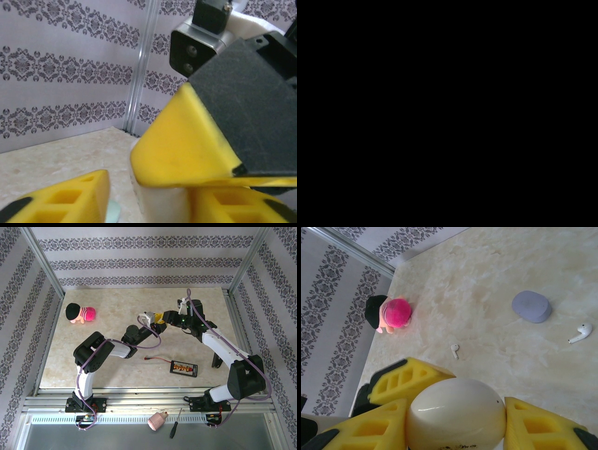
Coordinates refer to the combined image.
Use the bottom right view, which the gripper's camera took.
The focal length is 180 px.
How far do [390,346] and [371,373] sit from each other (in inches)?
5.17

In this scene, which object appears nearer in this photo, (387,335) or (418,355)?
(418,355)

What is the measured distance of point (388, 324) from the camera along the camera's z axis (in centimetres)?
55.2

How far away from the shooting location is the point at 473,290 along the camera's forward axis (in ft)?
1.334

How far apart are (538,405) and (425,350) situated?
11.41 inches

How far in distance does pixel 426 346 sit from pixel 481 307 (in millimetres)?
178

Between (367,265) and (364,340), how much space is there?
0.312 metres

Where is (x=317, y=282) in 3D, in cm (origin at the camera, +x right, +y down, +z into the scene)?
(-46.8, -19.7, 63.3)

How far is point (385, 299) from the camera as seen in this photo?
0.597 m

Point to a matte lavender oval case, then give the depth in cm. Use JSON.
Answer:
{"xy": [531, 306], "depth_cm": 27.2}

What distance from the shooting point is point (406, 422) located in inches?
2.95

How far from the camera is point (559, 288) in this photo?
10.94 inches

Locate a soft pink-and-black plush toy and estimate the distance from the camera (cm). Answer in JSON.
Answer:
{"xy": [391, 313], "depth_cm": 52.6}

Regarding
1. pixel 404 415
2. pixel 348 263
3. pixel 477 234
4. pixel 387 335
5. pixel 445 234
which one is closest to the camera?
pixel 404 415

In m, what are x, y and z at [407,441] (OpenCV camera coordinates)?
(-0.017, 0.042, 0.073)

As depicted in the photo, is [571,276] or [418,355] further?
[418,355]

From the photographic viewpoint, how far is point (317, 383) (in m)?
0.637

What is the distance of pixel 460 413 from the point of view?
0.232 feet

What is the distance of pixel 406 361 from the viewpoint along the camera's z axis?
0.410ft
